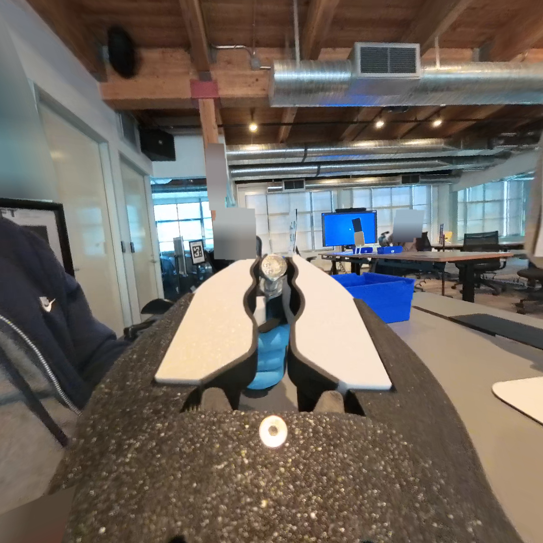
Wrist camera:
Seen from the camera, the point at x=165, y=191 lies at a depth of 4.76 meters.
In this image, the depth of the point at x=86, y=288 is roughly 2.39 meters.
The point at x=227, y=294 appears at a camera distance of 0.09 meters.
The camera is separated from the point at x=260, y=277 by 0.13 meters.
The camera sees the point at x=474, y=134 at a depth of 4.79 meters.
